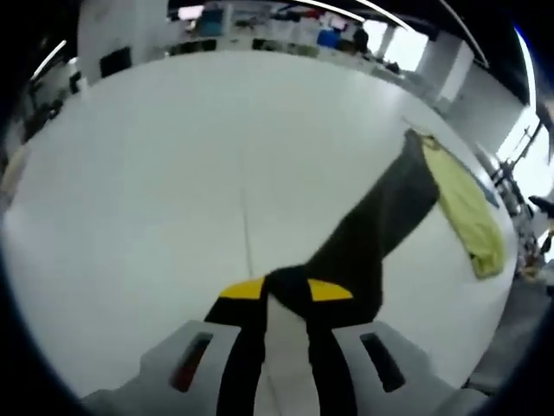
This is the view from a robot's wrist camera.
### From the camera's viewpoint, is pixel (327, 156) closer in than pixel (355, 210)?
No

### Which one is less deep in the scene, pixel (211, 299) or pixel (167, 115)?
Pixel (211, 299)

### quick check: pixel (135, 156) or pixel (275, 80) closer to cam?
Pixel (135, 156)

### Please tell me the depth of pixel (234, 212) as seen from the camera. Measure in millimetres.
About 149 mm

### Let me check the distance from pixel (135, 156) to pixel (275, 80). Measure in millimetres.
About 340 mm

